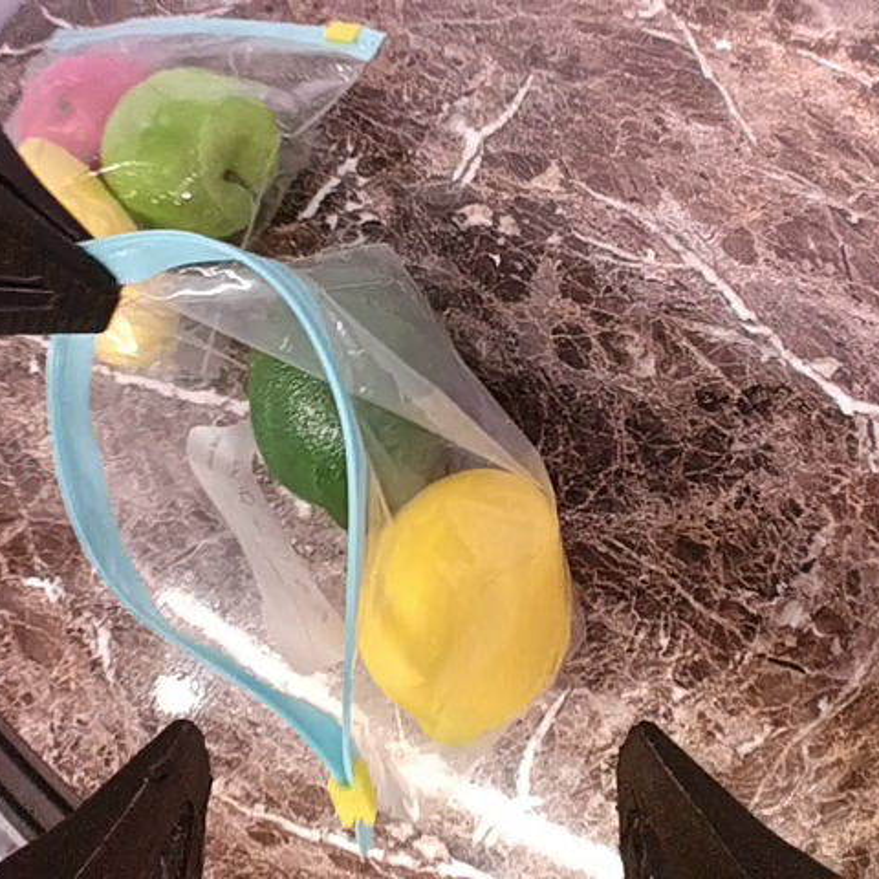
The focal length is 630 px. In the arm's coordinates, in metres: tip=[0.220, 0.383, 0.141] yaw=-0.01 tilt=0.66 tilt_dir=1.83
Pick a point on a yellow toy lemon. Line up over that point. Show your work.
Yellow toy lemon: pixel (467, 590)
Spot straight below the gripper: (468, 678)
Gap right in the image ≈ 0.001 m
Gap up in the image ≈ 0.025 m
Image right, in the arm's axes = (cos(yaw), sin(yaw)) = (cos(-0.01), sin(-0.01)) = (1.000, -0.010)
Image up, in the arm's axes = (-sin(yaw), cos(yaw)) = (0.010, 1.000)
Move = gap right × image right + gap up × image up = 0.001 × (1.000, -0.010) + 0.025 × (0.010, 1.000) = (0.001, 0.025) m
Target = tip + move = (0.220, 0.383) + (0.001, 0.025) = (0.221, 0.408) m
Distance to move = √(0.001² + 0.025²) = 0.025 m
Lined up already (within 0.02 m)? 0.025 ≥ 0.02, so no
